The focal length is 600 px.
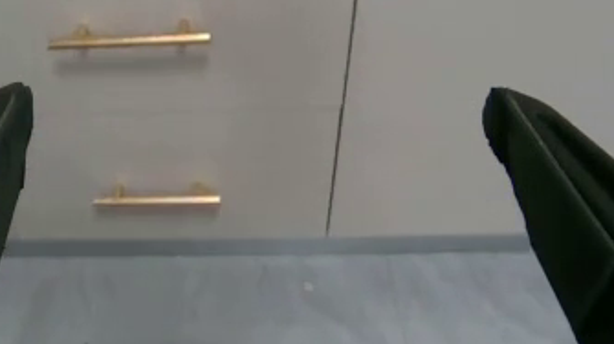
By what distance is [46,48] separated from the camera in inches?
22.97

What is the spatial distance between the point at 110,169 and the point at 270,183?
0.209 metres

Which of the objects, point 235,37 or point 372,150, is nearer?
point 235,37

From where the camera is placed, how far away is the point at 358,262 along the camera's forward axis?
0.891 metres

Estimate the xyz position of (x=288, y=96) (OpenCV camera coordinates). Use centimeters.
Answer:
(-2.3, -8.9, 68.8)

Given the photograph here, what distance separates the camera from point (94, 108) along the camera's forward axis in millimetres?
660

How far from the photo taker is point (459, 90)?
712mm

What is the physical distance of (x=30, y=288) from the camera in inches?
32.60

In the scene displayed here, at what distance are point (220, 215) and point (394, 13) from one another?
15.10 inches

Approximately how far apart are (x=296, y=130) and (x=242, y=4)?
0.657ft

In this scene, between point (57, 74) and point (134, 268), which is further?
point (134, 268)

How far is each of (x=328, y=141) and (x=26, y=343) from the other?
484 millimetres

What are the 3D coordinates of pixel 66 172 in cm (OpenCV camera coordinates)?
(-31.3, 0.2, 74.6)

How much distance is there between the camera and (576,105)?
2.414 feet

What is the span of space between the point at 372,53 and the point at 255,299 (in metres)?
0.384

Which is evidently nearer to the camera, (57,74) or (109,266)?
(57,74)

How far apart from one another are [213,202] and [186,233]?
140mm

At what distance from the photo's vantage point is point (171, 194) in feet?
2.632

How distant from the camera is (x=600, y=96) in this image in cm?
74.0

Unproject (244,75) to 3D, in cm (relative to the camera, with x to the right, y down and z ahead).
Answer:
(-7.0, -10.7, 65.0)

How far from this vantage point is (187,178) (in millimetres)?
772
